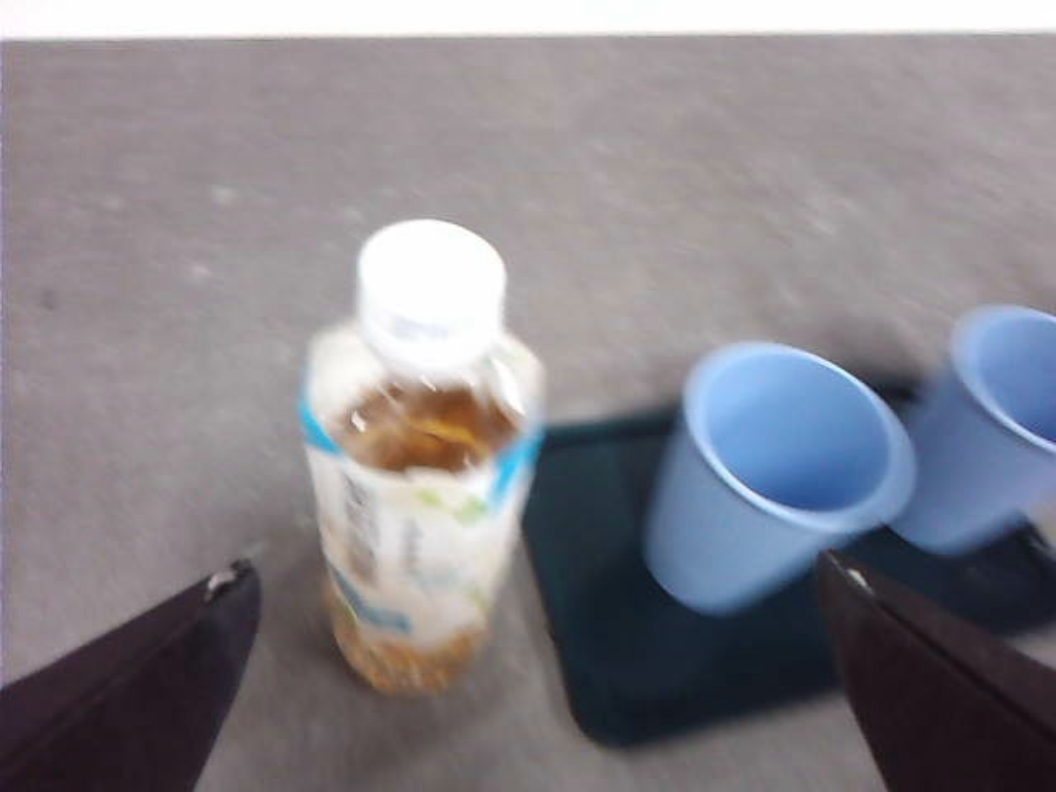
Which side of the blue cup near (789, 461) needs a block so the white cap near (431, 276) can't slide sideways into it, right or left, from the camera's view?
A: left
B: right
A
Which would a vertical shutter slit moving right-to-left across the frame expose last, the blue cup or the bottle near (423, 396)?
A: the blue cup
B: the bottle
B
Towing the bottle near (423, 396) and the blue cup away from the lens together, is the blue cup the trailing one?
A: no
B: yes
A
If this scene were split into depth-ordered layers for compositing, would the layer for the blue cup sit above the layer for the white cap near (431, 276)?
A: no
B: yes
A
If you rotated this photo by 180 degrees, would the blue cup be the lower of the two, compared with the white cap near (431, 276)?
A: no
B: yes
A
